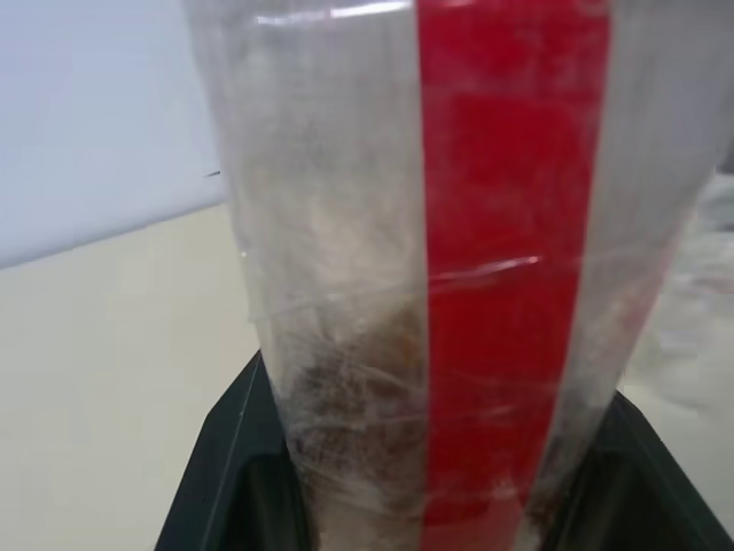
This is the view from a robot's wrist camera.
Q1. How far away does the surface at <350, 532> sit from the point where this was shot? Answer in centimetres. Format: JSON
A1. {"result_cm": 6.7}

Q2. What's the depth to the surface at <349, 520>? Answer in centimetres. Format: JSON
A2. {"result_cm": 6.5}

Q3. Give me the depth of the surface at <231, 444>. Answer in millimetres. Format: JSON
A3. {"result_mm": 64}

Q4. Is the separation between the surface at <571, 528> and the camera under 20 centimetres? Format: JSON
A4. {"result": true}

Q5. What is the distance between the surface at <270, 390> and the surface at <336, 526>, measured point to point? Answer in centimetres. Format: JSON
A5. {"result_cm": 2.3}

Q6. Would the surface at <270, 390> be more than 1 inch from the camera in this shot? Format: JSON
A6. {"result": true}

